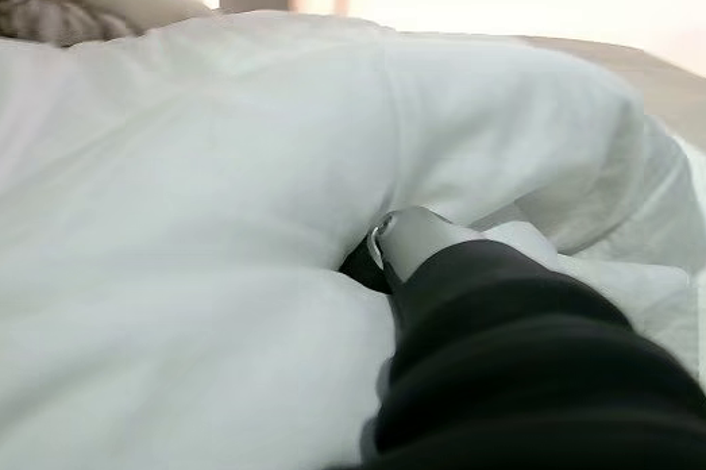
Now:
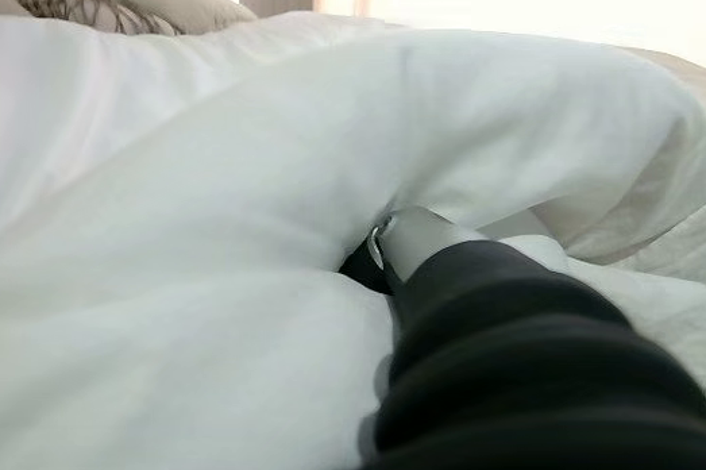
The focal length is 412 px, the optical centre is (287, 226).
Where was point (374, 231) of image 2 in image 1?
moved
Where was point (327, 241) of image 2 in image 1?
moved
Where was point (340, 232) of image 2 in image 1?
moved
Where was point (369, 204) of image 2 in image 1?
moved
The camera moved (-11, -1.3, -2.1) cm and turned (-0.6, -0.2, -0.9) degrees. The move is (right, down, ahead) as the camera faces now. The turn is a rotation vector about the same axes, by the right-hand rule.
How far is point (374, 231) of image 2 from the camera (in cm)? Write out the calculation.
Match in image 1: it moved, so can't triangulate
Estimated depth ≈ 10.3 cm
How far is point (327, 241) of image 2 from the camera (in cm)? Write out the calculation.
Match in image 1: it moved, so can't triangulate
Estimated depth ≈ 9.6 cm
